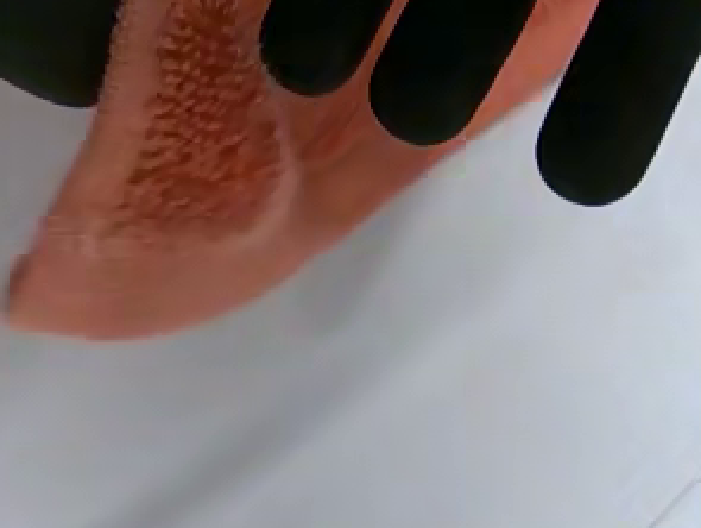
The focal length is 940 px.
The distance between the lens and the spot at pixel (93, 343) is 0.184 metres.
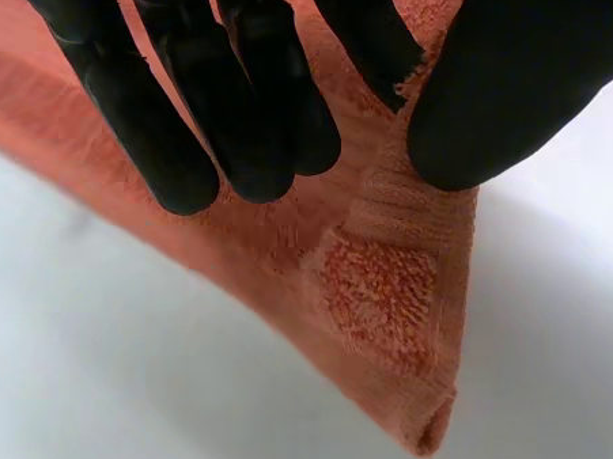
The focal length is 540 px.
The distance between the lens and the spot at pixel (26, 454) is 0.223 metres.
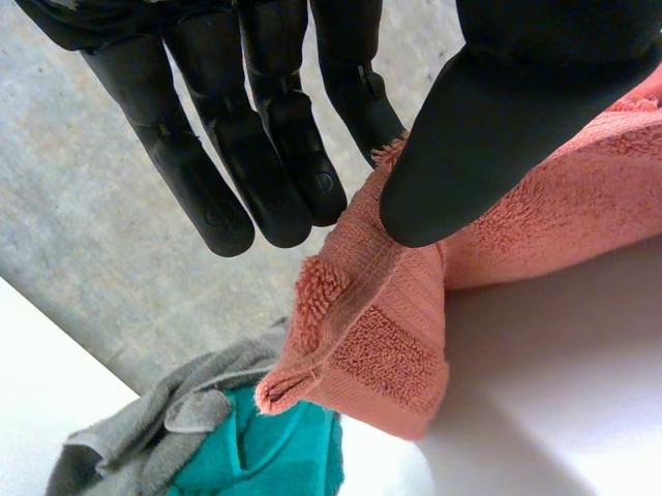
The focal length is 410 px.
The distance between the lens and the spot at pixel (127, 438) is 0.343 metres.
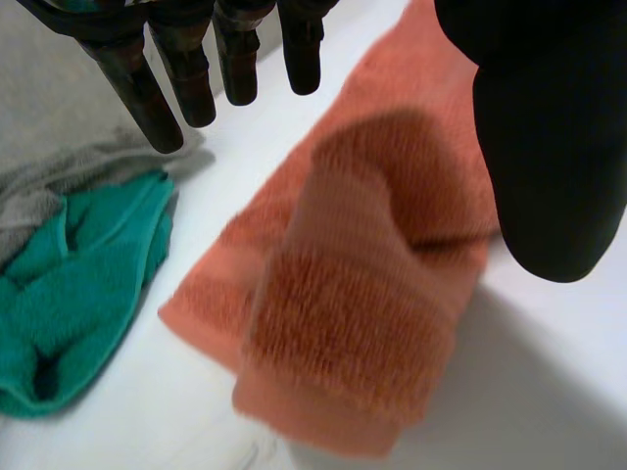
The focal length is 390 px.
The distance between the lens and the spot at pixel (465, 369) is 0.162 metres.
